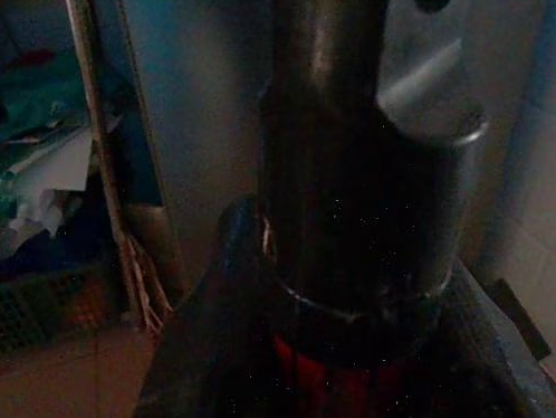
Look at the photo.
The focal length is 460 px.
Question: How much extra distance from the camera does the surface at column 133, row 302 have compared with the surface at column 133, row 44, in metres?
Answer: About 0.470 meters.

Question: How much extra distance from the camera does the surface at column 73, row 153 have compared with the surface at column 162, row 29, in metres?
Answer: About 0.281 meters.

Question: How much extra distance from the camera does the surface at column 55, row 265 have compared with the surface at column 364, row 6, in metres?
Answer: About 0.807 meters.

